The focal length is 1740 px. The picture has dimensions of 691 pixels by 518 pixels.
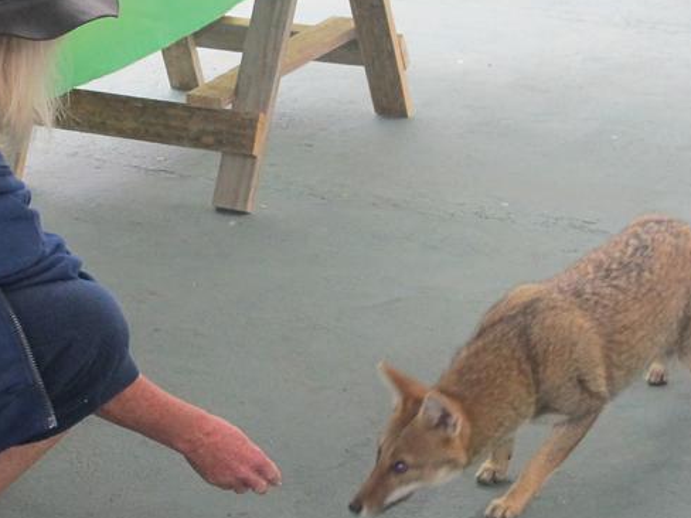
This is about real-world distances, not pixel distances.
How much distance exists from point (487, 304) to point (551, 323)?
0.73 m

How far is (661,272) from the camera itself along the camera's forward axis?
3.95 m

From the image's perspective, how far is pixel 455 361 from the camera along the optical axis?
3731 millimetres

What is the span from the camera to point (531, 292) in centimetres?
386

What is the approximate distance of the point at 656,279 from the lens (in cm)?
393

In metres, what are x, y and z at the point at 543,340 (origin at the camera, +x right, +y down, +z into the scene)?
(0.42, 0.17, 3.73)

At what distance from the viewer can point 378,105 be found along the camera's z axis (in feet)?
19.3

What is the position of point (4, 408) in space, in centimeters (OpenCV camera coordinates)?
(-54, 24, 272)

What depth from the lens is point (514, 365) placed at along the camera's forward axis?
3696mm

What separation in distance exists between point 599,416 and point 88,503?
3.94 feet

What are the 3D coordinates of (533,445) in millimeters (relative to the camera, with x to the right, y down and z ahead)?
(431, 429, 4022)

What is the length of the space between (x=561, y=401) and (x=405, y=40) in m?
3.27

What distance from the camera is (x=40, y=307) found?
2723 millimetres

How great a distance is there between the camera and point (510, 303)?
3836 millimetres

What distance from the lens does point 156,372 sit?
13.5 ft

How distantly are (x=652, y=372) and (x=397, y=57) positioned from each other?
191 cm

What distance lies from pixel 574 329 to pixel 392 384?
0.43 m
